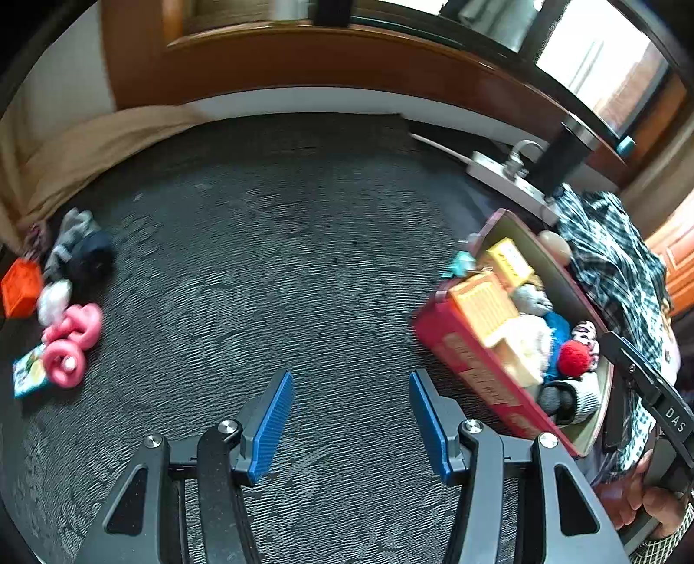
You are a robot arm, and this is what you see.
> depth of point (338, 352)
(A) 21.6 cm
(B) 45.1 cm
A
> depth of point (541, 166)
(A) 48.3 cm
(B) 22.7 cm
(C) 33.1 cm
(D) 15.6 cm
C
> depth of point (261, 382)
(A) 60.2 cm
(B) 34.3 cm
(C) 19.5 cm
C
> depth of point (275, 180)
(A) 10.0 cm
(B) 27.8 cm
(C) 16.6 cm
B
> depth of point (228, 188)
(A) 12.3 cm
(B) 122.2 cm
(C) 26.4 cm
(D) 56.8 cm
C
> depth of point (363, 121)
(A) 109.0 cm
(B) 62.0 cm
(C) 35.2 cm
C
